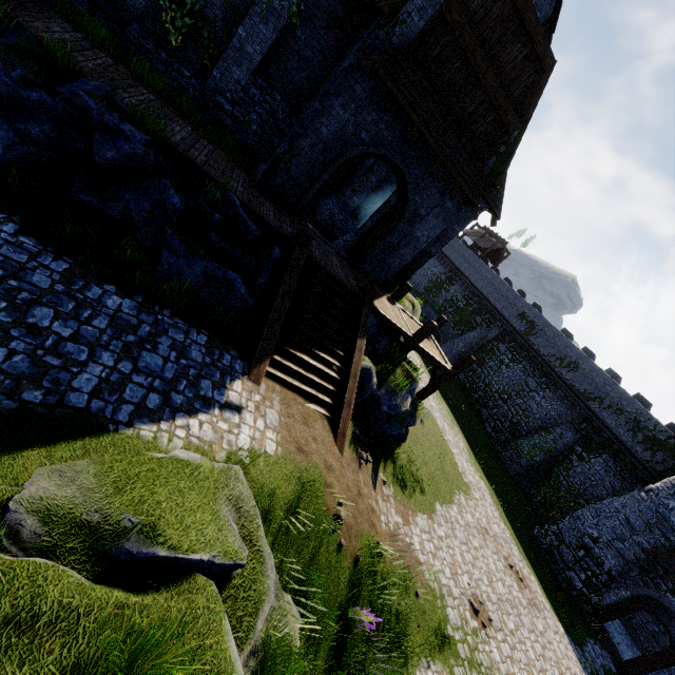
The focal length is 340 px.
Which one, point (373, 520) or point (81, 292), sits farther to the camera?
point (373, 520)

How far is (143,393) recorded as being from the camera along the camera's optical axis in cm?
558

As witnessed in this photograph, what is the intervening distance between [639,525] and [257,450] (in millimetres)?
23484

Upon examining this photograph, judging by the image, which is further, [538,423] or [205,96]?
[538,423]

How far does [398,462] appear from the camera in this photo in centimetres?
1434

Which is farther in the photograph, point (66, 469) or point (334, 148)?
point (334, 148)

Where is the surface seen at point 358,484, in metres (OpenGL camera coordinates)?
(0.58, -4.16, -9.53)

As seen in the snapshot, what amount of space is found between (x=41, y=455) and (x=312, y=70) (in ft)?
45.4

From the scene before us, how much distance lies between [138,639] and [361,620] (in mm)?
5636

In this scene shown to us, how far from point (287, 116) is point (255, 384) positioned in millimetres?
10637

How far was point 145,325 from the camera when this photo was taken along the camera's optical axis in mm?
6559

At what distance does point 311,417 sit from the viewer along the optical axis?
876cm

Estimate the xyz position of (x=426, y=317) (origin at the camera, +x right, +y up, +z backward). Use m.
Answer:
(10.20, 2.23, -38.62)

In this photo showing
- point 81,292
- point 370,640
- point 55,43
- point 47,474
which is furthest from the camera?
point 370,640

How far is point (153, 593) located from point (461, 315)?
40.8m

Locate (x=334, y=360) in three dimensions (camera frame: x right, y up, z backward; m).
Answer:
(-0.08, -0.68, -10.06)

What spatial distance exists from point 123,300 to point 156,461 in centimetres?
344

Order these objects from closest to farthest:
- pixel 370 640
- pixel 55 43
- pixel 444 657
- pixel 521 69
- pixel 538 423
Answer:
1. pixel 55 43
2. pixel 370 640
3. pixel 444 657
4. pixel 521 69
5. pixel 538 423

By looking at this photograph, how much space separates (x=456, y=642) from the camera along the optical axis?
935cm

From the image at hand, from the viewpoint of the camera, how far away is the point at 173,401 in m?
5.89

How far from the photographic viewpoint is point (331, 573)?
7.32 meters

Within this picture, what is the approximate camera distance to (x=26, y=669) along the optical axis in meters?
2.83

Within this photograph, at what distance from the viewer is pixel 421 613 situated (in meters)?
9.67
